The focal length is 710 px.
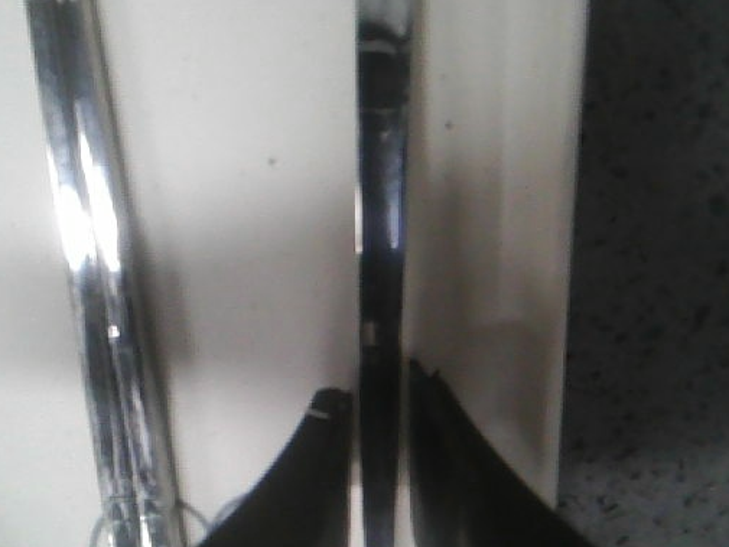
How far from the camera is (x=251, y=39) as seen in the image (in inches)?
4.21

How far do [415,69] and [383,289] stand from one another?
36mm

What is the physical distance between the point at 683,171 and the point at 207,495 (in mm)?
102

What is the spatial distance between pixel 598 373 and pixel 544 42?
0.058m

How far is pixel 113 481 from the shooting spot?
0.444 feet

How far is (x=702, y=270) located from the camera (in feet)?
0.392

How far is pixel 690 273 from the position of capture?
0.393ft

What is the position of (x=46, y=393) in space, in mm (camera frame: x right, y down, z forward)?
(-57, 21, 129)

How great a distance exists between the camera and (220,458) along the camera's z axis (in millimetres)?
133

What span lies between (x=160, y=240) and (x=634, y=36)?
8.1cm

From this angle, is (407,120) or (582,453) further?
(582,453)

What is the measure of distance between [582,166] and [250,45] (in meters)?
0.056

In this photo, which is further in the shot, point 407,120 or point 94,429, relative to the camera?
point 94,429

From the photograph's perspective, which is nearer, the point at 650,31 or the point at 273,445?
the point at 650,31

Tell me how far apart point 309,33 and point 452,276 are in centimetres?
4.5

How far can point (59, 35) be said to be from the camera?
10.6 centimetres

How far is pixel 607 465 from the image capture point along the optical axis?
0.437 feet

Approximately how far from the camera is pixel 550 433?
0.129 metres

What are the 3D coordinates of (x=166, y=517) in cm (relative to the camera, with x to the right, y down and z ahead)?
(-3.7, 4.6, 13.7)

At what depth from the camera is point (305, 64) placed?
0.108 metres

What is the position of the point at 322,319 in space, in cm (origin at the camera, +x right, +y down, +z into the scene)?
(-0.7, 0.8, 12.3)
